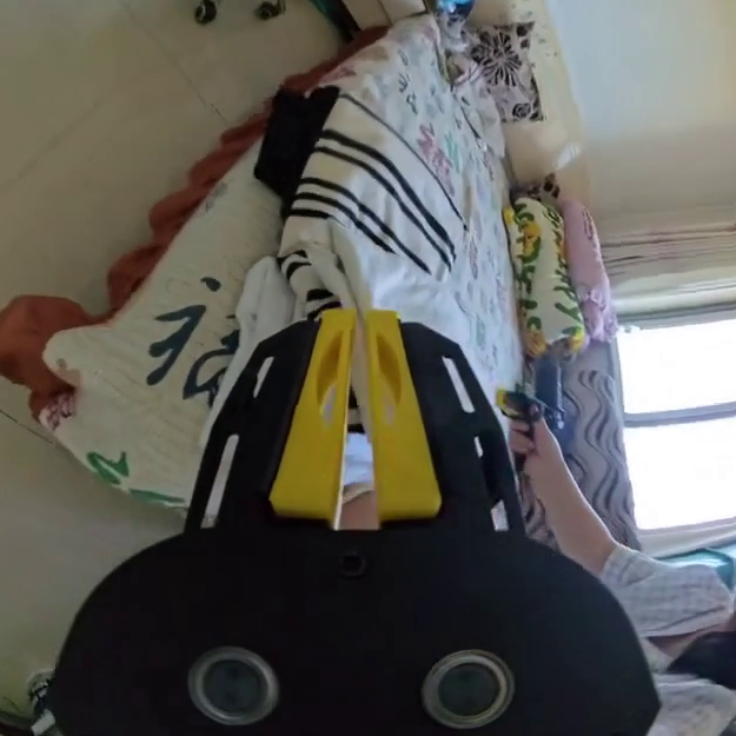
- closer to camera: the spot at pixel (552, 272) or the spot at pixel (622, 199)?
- The spot at pixel (552, 272) sits closer.
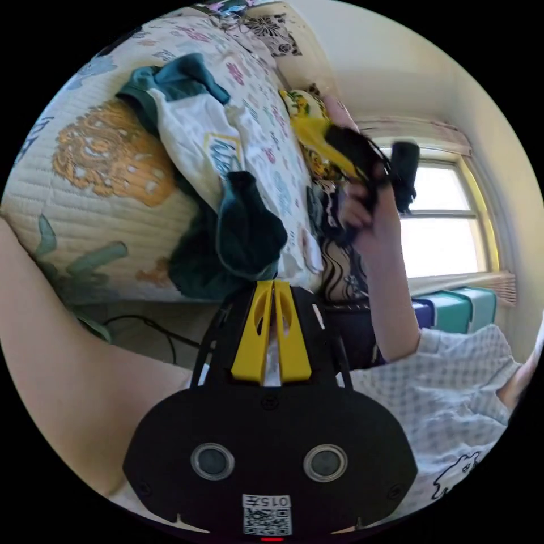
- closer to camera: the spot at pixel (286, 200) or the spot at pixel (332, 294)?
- The spot at pixel (286, 200) sits closer.
